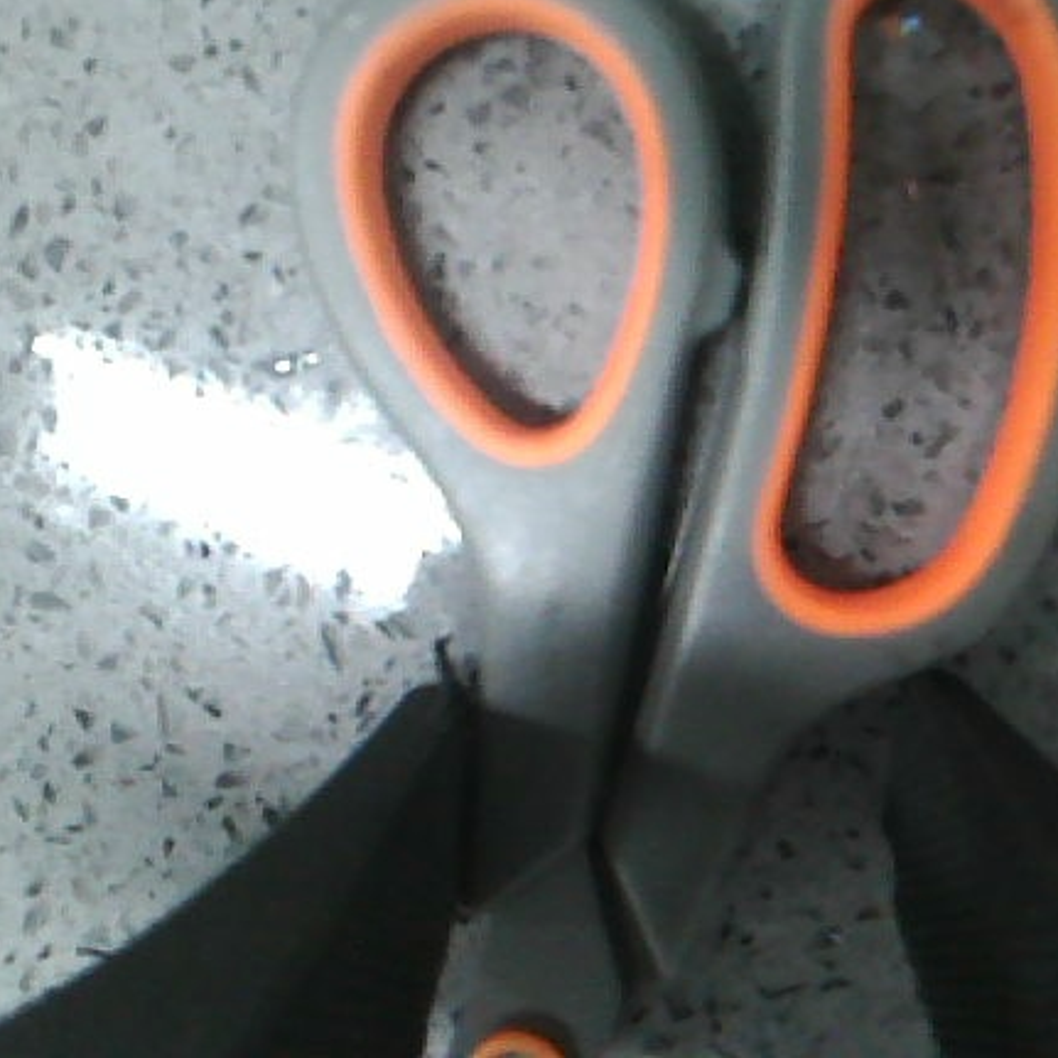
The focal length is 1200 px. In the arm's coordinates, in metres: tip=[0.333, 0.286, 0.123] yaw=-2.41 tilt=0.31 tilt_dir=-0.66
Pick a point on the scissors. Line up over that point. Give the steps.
Scissors: at (565, 789)
Where the gripper would land: (698, 769)
Gap right in the picture ≈ -0.013 m
Gap up in the picture ≈ -0.001 m
Picture right, in the arm's axes = (cos(yaw), sin(yaw)) = (cos(-2.41), sin(-2.41)) = (-0.744, -0.668)
Picture up, in the arm's axes = (-sin(yaw), cos(yaw)) = (0.668, -0.744)
Move = gap right · picture right + gap up · picture up = -0.013 · (-0.744, -0.668) + (-0.001) · (0.668, -0.744) = (0.009, 0.009) m
New position = tip + move = (0.333, 0.286) + (0.009, 0.009) = (0.342, 0.295) m
Distance to move = √(0.009² + 0.009²) = 0.013 m
Lined up before moving (within 0.02 m)? 0.013 < 0.02, so yes
